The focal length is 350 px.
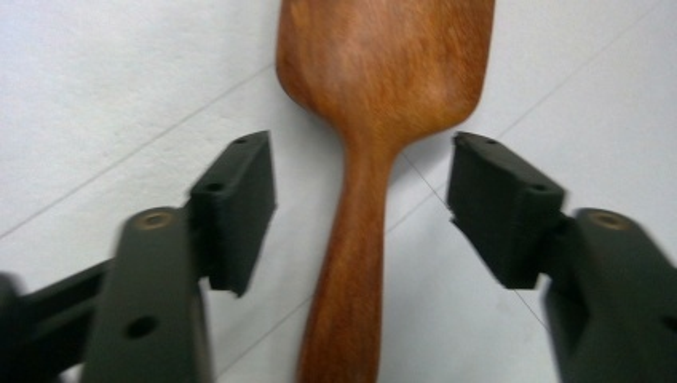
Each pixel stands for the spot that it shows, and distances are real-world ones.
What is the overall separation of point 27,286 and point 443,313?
0.166 meters

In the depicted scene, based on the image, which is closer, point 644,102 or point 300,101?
point 300,101

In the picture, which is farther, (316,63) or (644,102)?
(644,102)

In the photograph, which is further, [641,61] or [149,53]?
[641,61]

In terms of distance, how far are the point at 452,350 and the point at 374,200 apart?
0.080m

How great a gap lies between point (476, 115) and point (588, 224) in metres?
0.106

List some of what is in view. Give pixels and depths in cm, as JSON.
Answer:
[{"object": "handle", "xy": [352, 264], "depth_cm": 11.0}]

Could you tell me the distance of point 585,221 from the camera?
0.074 metres

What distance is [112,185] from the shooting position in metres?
0.142

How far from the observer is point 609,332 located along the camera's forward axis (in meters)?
0.055

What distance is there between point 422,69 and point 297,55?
1.69 inches

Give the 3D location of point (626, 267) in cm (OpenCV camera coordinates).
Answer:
(5.2, 1.4, 6.2)

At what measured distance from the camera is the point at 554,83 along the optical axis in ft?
0.581

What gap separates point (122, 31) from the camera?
0.156m

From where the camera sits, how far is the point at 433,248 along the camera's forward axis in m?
0.154

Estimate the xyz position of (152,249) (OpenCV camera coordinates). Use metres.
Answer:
(-0.037, 0.011, 0.068)

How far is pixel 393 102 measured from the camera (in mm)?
119

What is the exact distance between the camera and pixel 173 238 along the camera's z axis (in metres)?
0.071
